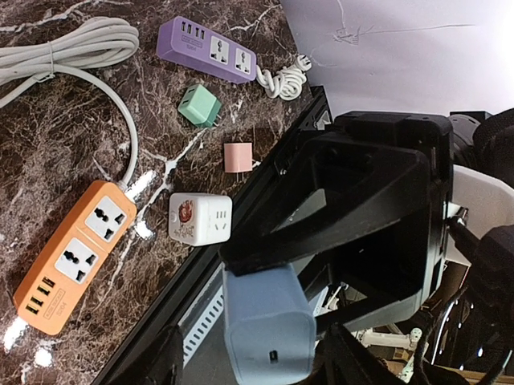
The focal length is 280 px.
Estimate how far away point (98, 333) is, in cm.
25.4
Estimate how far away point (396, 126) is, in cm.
10.6
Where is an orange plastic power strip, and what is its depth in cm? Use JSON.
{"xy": [49, 293], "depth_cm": 18.8}
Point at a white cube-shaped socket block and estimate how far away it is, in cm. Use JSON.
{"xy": [201, 216], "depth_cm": 29.7}
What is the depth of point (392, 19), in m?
0.449
